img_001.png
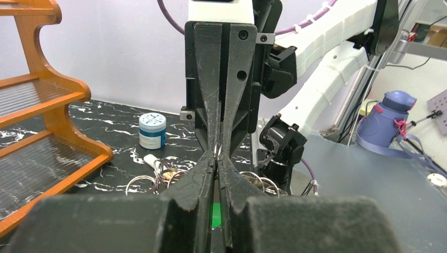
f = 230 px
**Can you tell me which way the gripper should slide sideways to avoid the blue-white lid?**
right

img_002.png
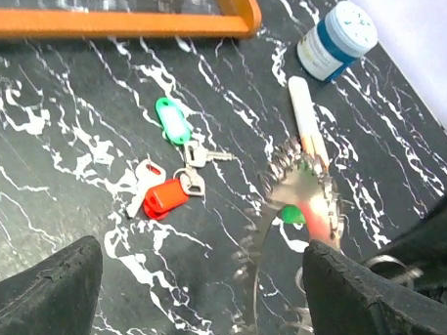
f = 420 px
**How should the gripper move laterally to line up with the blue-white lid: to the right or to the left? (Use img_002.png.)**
right

